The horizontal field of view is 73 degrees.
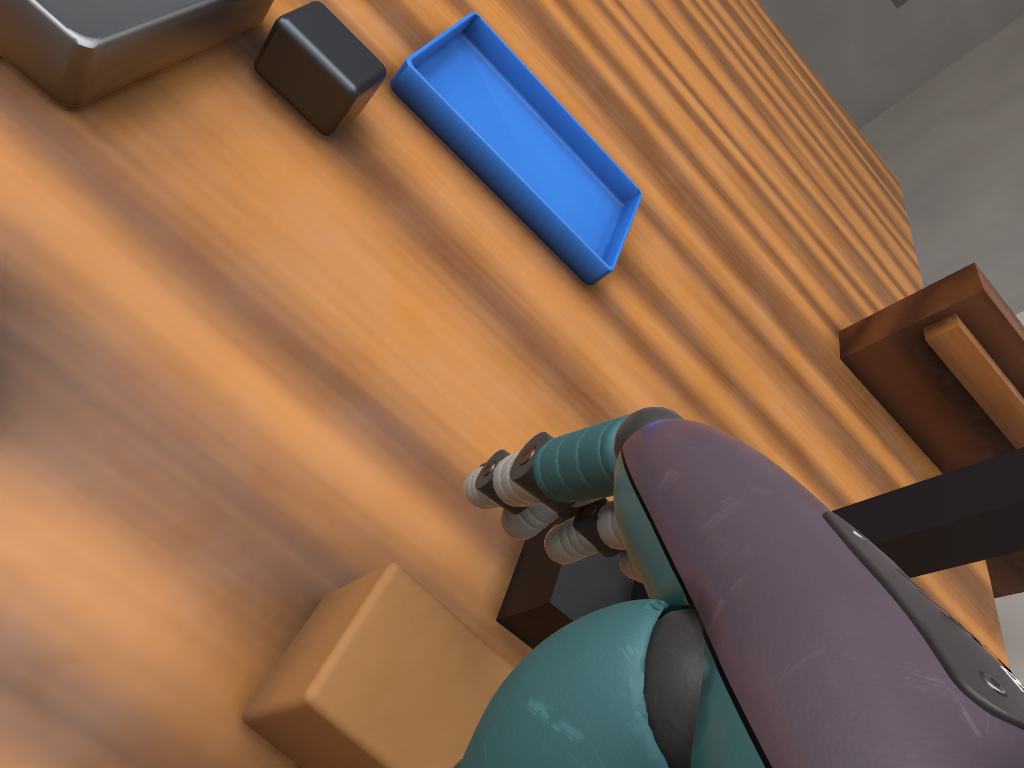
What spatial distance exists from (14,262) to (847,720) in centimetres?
27.1

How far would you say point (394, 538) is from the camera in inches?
11.10

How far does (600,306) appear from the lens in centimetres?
46.2

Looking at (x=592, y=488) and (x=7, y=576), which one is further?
(x=7, y=576)

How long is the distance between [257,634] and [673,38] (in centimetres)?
83.9

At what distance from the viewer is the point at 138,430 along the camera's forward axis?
9.29 inches

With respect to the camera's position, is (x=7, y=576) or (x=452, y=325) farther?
(x=452, y=325)

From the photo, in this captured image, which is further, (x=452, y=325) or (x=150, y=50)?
(x=452, y=325)

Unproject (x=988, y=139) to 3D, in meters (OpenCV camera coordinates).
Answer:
(1.408, -0.722, 2.037)

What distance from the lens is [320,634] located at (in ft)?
0.71

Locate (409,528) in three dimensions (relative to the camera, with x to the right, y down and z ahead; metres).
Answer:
(-0.043, 0.060, 0.289)

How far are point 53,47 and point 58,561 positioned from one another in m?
0.18

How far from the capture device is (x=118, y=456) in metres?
0.23

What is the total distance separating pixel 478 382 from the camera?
1.162 feet

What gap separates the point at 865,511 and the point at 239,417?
22.9 cm

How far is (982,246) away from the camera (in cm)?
173.0

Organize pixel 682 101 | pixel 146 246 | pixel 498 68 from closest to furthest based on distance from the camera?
pixel 146 246 → pixel 498 68 → pixel 682 101

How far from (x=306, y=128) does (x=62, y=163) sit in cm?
12.4

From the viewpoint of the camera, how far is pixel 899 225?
1.23 meters

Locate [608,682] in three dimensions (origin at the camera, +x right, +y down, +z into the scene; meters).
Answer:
(0.013, 0.040, 0.092)

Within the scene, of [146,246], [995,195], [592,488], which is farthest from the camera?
[995,195]

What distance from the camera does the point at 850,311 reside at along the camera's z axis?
81.6 cm

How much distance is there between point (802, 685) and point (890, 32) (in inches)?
172.46
